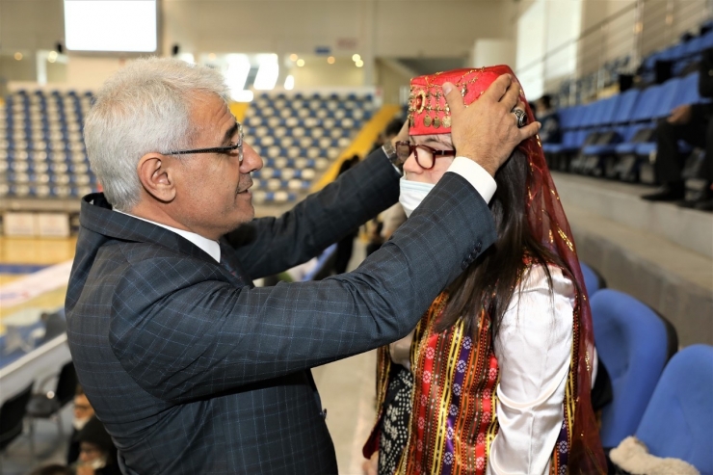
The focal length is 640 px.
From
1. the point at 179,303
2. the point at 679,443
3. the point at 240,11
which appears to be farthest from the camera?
the point at 240,11

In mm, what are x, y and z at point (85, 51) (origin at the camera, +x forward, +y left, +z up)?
(10188, 4321, 2962)

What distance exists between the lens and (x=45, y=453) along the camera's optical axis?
484 centimetres

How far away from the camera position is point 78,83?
50.9 ft

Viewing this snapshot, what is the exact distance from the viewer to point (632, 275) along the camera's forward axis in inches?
111

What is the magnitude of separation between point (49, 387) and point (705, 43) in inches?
250

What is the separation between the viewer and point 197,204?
1.06 metres

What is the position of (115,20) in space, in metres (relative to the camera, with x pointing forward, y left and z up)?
(9.91, 3.74, 3.36)

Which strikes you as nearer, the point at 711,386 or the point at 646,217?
the point at 711,386

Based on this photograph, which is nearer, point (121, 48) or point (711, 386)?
point (711, 386)

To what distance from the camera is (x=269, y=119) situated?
1484 cm

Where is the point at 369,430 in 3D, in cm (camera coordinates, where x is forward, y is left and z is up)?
(215, -4, -65)

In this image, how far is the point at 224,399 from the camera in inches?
40.4

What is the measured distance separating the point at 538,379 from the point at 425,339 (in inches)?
8.6

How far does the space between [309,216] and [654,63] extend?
5500 mm

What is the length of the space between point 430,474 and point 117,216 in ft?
2.32

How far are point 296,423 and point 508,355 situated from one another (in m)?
0.38

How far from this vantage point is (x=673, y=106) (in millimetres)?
4812

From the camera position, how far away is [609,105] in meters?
6.29

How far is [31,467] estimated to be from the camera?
179 inches

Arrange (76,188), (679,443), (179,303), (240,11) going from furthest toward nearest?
(240,11) > (76,188) > (679,443) > (179,303)

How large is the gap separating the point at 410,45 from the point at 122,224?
16.4m
